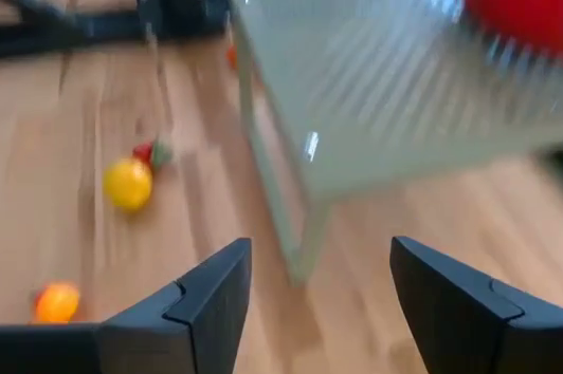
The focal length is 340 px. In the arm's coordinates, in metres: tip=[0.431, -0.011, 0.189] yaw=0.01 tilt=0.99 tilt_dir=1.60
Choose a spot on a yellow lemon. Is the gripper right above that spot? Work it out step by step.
Yellow lemon: pixel (129, 174)
Spot straight below the gripper: (314, 360)
Error right in the image ≈ -0.168 m
Error up in the image ≈ 0.148 m
Image right, in the arm's axes = (cos(yaw), sin(yaw)) = (cos(0.01), sin(0.01)) = (1.000, 0.010)
Image up, in the arm's axes = (-sin(yaw), cos(yaw)) = (-0.010, 1.000)
Move = error right × image right + error up × image up = -0.168 × (1.000, 0.010) + 0.148 × (-0.010, 1.000) = (-0.169, 0.146) m
Goal = tip + move = (0.431, -0.011) + (-0.169, 0.146) = (0.262, 0.135) m
Distance to move = √((-0.169)² + 0.146²) = 0.223 m
Lined up (within 0.02 m)? 0.223 ≥ 0.02, so no
